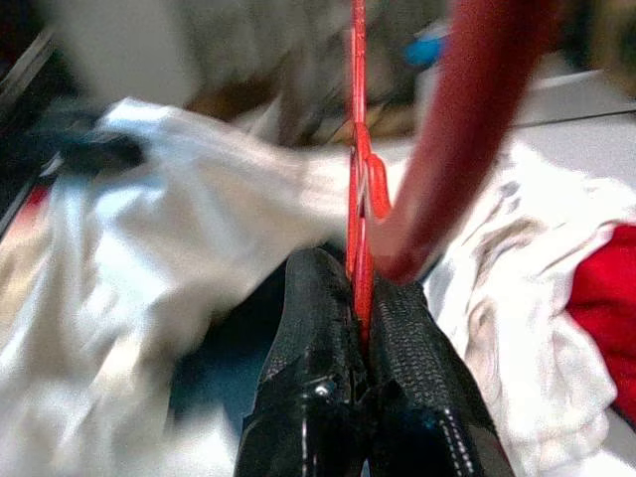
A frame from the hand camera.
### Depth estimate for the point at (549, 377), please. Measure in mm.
I'd say 240 millimeters.

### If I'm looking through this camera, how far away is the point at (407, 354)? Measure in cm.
Approximately 6.3 centimeters.

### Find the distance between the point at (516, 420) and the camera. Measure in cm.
The point at (516, 420) sits about 23.7 centimeters away.

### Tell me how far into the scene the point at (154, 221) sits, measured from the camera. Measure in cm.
Close to 23.2 centimeters.

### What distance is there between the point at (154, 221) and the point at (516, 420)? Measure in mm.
Just about 243 millimeters.

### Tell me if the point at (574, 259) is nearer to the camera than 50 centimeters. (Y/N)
Y

